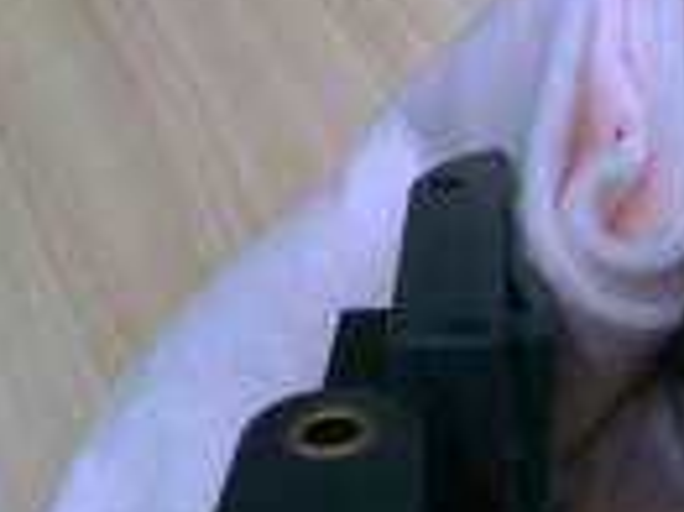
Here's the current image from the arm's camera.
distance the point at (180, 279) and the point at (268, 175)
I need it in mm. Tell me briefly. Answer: About 25 mm.
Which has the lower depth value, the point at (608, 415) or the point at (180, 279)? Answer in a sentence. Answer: The point at (608, 415) is closer to the camera.
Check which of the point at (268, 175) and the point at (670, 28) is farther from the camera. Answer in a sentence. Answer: That's the point at (268, 175).
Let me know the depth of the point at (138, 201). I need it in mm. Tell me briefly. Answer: 206 mm from the camera.
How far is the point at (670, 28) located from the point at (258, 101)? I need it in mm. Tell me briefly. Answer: Around 131 mm, point to point.
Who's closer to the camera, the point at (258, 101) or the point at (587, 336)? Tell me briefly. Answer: The point at (587, 336), by the look of it.
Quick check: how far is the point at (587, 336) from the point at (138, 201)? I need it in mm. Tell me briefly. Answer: Somewhere around 132 mm.
